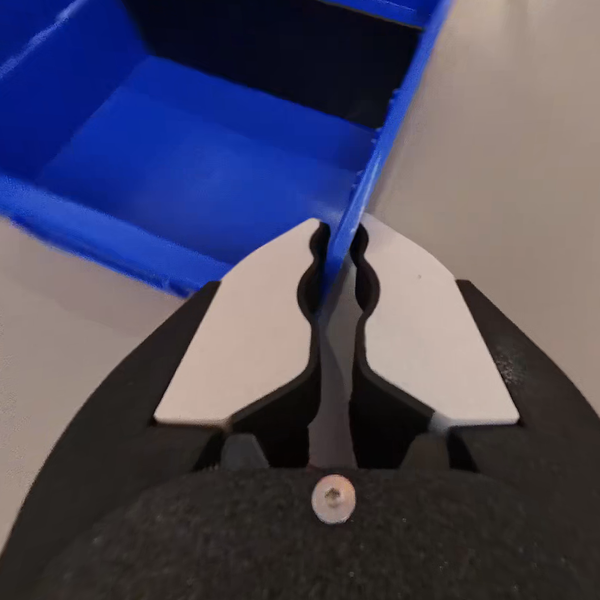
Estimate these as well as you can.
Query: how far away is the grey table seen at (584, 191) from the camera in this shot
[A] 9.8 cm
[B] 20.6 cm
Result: B
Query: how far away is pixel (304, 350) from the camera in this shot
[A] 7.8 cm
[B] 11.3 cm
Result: A
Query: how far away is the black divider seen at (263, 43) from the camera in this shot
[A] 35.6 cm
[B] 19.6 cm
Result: B
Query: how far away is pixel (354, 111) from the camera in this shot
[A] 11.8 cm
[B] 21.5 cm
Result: B
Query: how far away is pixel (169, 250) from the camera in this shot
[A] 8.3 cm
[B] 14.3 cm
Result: B
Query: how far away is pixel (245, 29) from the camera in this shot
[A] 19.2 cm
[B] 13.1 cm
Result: A
